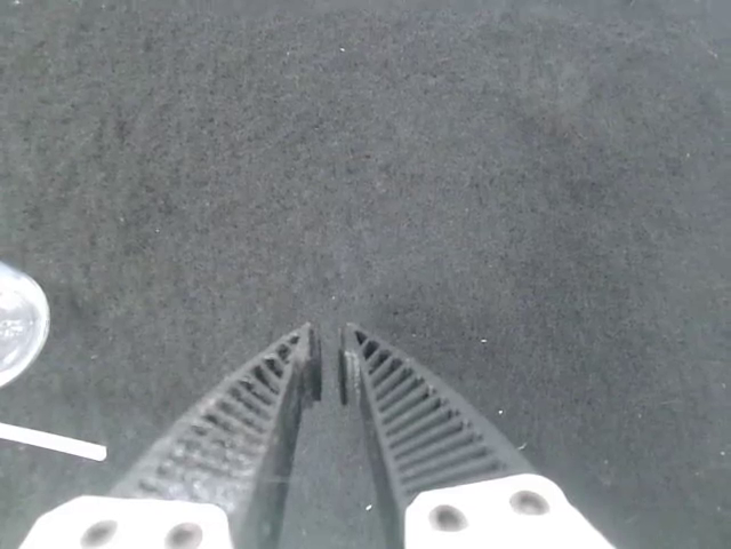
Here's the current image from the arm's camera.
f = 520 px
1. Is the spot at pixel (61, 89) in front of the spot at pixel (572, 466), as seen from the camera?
No.
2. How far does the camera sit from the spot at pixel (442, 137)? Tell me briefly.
Around 0.185 m.
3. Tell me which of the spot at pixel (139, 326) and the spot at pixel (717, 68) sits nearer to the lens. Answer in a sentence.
The closer one is the spot at pixel (139, 326).
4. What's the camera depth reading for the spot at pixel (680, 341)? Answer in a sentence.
I'd estimate 0.166 m.
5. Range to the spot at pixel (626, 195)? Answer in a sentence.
Its depth is about 0.180 m.
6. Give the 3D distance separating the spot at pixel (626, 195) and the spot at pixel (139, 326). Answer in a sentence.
They're about 0.169 m apart.
